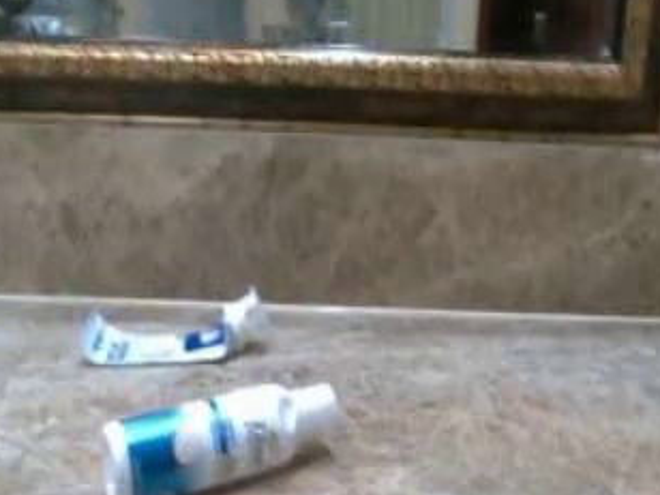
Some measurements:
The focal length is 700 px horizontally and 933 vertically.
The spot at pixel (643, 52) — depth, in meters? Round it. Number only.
0.61
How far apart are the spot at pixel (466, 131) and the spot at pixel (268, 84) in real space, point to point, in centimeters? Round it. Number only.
18
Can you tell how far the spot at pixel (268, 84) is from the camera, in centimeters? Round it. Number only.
63
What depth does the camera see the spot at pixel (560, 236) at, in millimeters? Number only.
652
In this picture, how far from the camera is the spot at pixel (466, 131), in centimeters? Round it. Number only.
64
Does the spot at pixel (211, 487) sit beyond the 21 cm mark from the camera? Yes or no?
yes
